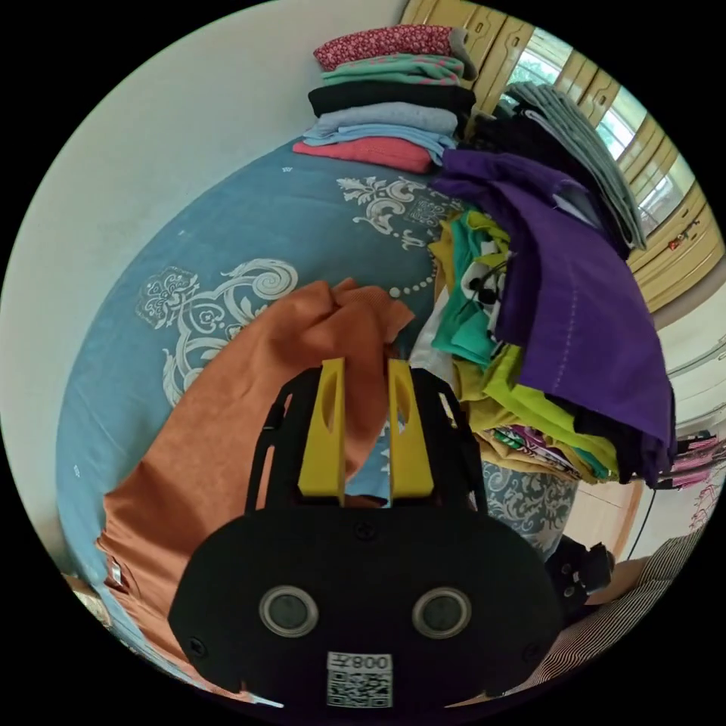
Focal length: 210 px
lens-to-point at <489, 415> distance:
0.198 m
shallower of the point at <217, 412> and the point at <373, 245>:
the point at <217, 412>
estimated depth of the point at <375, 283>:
0.326 m
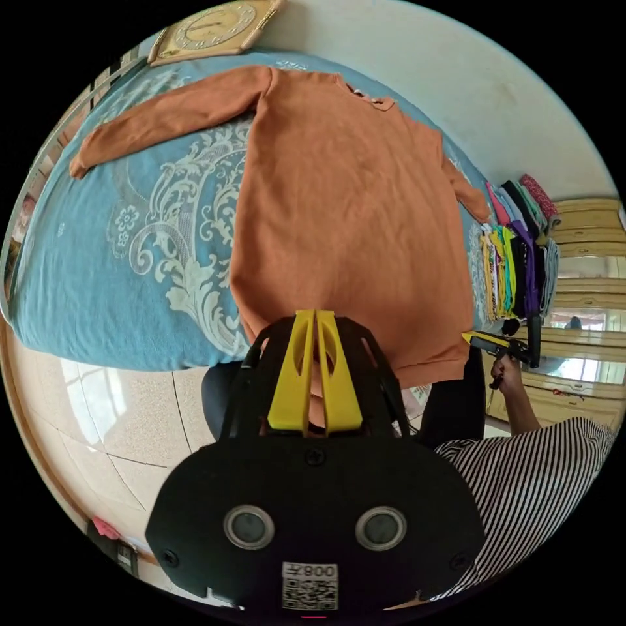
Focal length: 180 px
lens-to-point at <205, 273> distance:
0.228 m
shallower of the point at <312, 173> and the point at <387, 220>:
the point at <312, 173>
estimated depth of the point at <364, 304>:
0.330 m
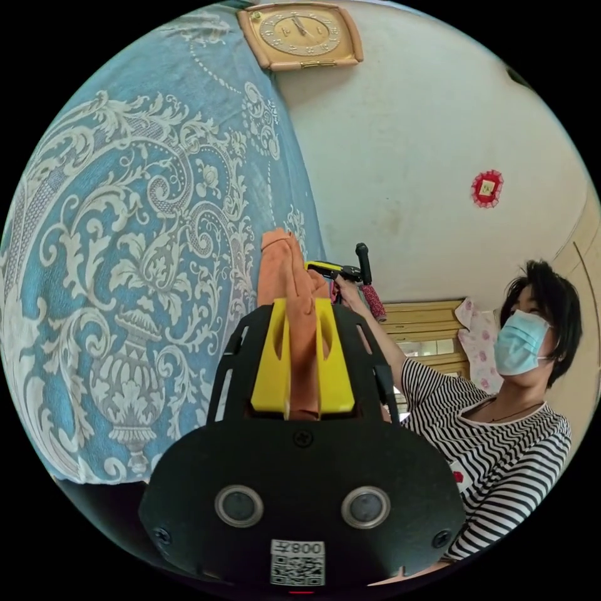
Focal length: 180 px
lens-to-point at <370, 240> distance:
1.302 m
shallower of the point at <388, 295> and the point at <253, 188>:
the point at <253, 188>
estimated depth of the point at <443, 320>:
1.904 m
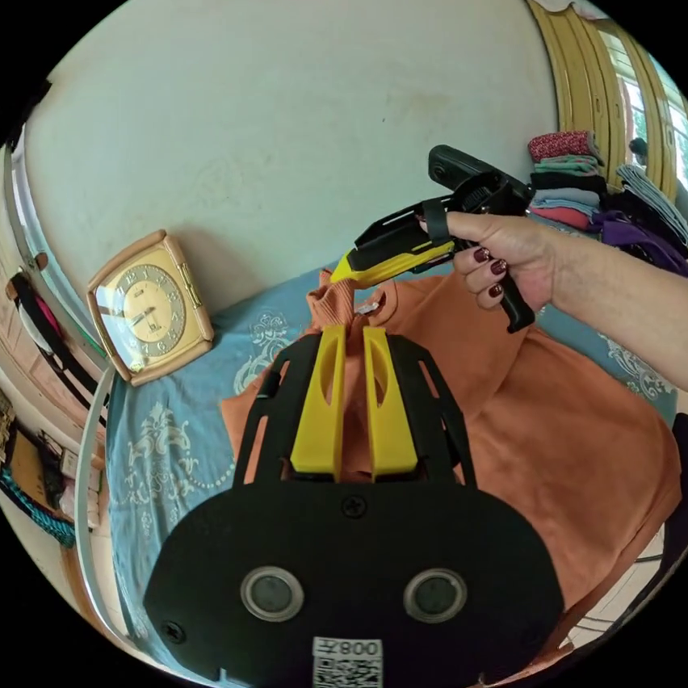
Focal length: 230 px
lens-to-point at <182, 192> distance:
0.520 m
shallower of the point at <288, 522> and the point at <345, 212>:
the point at <288, 522>
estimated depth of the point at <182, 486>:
0.394 m
